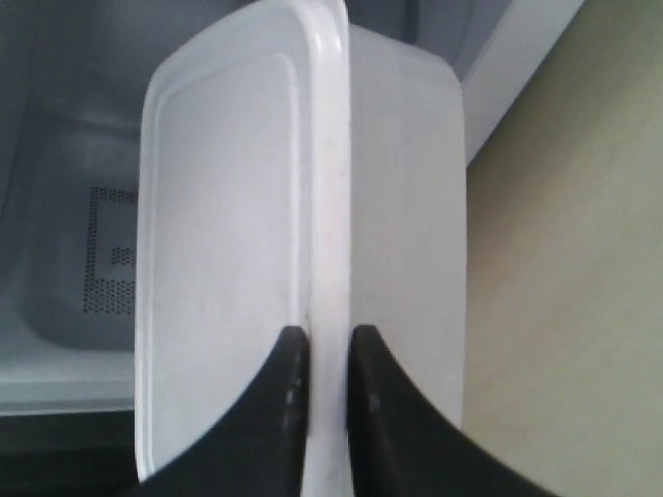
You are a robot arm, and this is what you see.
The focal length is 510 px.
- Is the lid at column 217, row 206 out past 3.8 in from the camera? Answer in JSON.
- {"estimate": true}
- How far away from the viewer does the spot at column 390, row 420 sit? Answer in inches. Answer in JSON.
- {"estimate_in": 3.1}
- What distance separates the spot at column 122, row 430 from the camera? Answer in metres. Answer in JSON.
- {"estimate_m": 0.289}
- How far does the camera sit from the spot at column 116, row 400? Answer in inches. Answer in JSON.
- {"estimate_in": 11.7}
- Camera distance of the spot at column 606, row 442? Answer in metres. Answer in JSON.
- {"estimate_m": 0.202}
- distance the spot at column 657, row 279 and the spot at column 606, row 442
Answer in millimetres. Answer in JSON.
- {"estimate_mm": 68}
